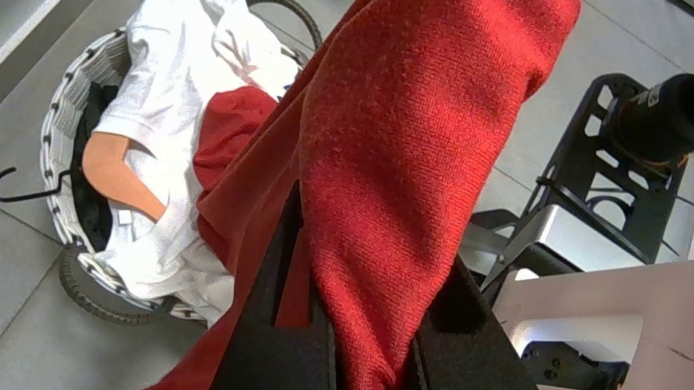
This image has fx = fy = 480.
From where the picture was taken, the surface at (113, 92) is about 60.8cm away.
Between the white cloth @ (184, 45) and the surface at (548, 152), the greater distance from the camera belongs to the surface at (548, 152).
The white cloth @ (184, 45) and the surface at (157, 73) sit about 4.9cm from each other.
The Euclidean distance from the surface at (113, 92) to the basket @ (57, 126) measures 9.1cm.
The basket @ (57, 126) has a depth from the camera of 54.4cm.
